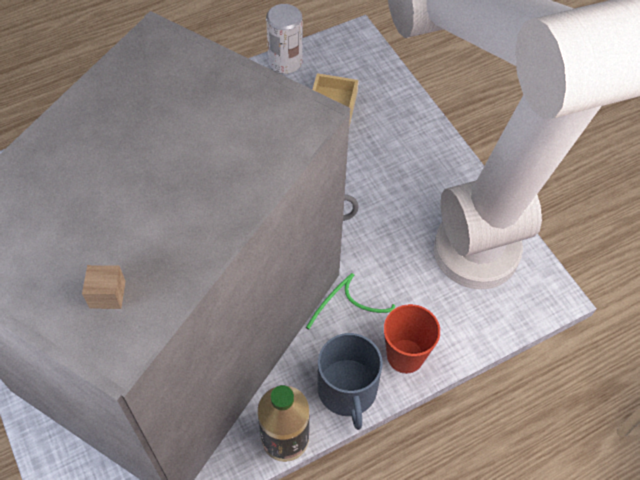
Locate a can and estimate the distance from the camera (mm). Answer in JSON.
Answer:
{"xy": [284, 38], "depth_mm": 1494}

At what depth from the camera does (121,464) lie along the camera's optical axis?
115.6cm

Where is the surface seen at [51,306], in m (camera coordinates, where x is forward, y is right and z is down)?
(0.857, -0.281, 0.070)

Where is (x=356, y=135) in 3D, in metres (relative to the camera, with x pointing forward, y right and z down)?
(1.501, 0.067, -0.192)

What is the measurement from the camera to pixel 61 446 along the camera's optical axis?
1.193 m

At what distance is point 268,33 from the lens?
1.507 metres

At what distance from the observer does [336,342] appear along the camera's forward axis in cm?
119.8

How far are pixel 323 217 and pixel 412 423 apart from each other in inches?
47.13

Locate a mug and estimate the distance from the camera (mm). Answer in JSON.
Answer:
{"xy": [349, 373], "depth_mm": 1253}

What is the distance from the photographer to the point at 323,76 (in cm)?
153.5

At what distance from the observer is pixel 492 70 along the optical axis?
9.272 feet

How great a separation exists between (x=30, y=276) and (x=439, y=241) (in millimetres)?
690

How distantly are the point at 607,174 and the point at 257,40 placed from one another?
50.04 inches

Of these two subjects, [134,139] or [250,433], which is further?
[250,433]

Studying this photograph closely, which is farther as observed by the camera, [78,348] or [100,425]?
[100,425]

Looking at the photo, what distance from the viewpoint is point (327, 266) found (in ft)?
4.113

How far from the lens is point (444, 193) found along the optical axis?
126.9 cm

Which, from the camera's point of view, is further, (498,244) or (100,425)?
(498,244)

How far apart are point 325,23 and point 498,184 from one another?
1964 millimetres
